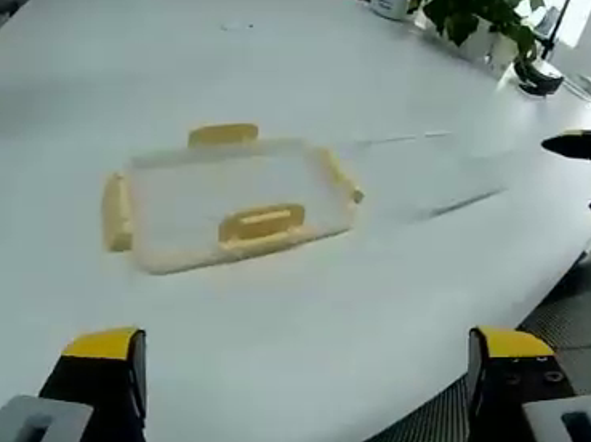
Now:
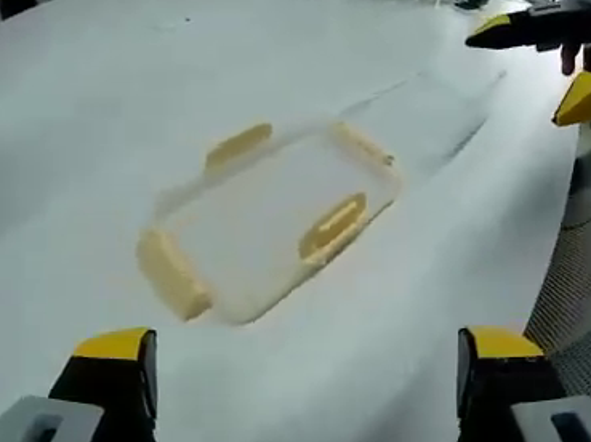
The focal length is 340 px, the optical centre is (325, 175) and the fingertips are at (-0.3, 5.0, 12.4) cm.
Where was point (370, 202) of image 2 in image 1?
[313, 221]
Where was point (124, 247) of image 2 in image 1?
[96, 181]
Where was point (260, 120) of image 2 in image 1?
[249, 121]
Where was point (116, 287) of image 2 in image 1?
[74, 206]
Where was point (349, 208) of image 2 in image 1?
[280, 215]
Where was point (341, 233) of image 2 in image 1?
[269, 235]
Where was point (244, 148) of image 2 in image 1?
[227, 139]
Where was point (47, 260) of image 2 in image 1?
[38, 168]
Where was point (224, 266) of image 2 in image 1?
[160, 224]
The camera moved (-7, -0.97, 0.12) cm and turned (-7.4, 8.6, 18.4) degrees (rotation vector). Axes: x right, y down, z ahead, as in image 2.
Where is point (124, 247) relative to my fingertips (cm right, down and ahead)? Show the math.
Same point in image 1: (96, 181)
Lens distortion: too large to triangulate
Estimated depth ~ 20.0 cm
Right of the camera ~ -13.8 cm
Down from the camera ~ 4.9 cm
From the fingertips = (right, down, depth) - fingertips = (-13.8, 4.9, 20.0) - (-0.3, 5.0, 12.4) = (-13.5, -0.1, 7.6) cm
Between the fingers? no
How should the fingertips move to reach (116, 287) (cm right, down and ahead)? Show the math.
Same point in image 1: (74, 206)
Lens distortion: too large to triangulate
Estimated depth ~ 17.9 cm
Right of the camera ~ -13.4 cm
Down from the camera ~ 7.2 cm
From the fingertips = (right, down, depth) - fingertips = (-13.4, 7.2, 17.9) - (-0.3, 5.0, 12.4) = (-13.1, 2.2, 5.5) cm
Between the fingers? no
